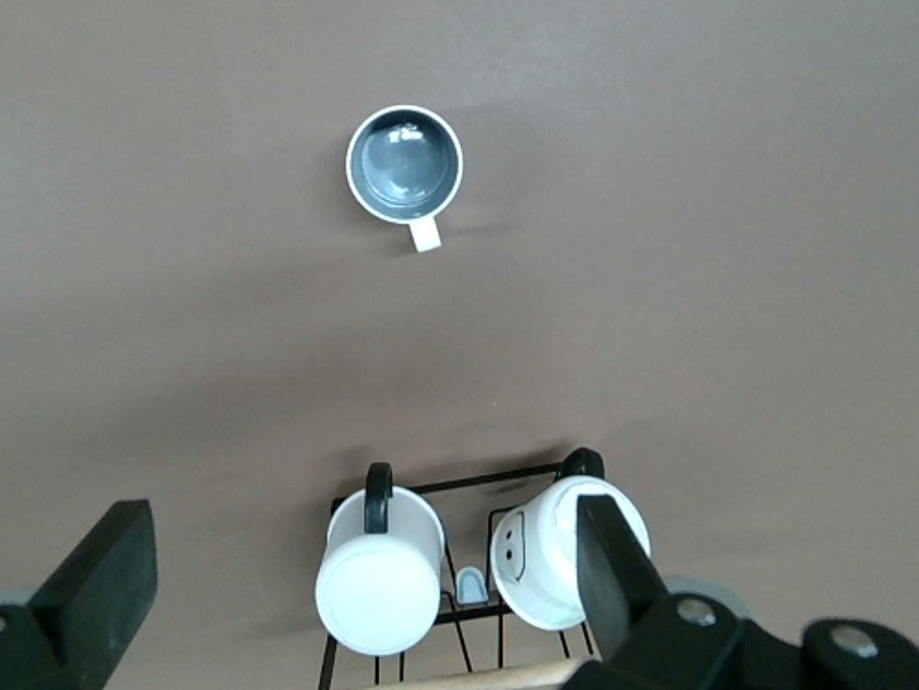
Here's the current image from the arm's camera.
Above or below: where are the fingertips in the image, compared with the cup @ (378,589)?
In the image, the fingertips are above the cup @ (378,589).
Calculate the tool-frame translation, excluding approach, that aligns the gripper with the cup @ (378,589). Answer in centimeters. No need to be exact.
1 centimeter left / 22 centimeters down.
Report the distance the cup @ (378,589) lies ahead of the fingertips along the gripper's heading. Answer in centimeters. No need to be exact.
31 centimeters.
